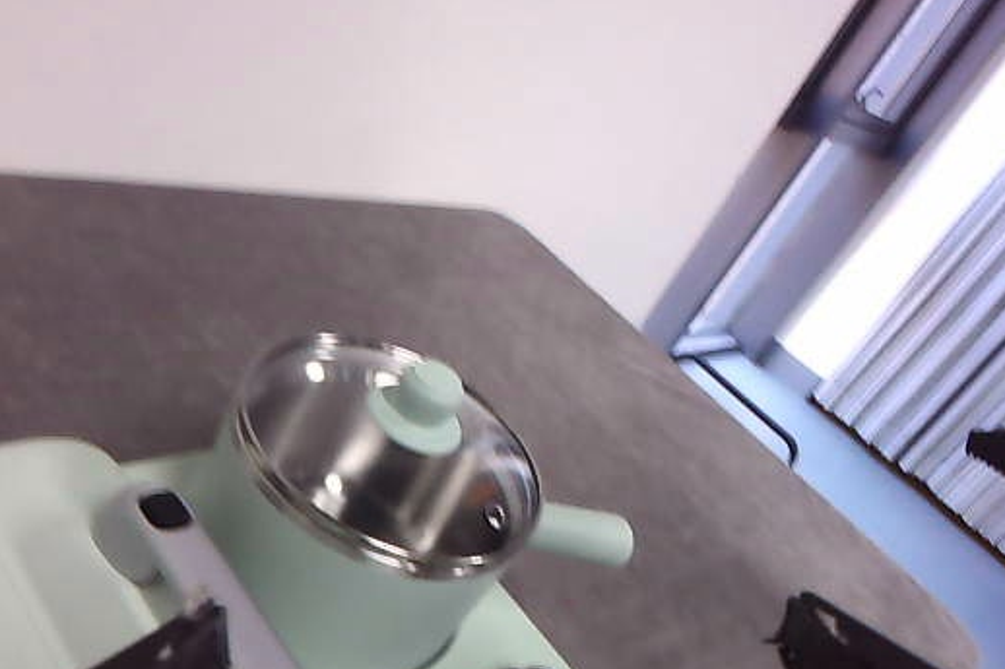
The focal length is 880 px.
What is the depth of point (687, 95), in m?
1.300
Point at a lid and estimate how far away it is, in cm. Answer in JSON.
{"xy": [365, 441], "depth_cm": 39.5}
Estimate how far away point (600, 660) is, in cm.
60.0
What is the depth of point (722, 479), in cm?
89.1
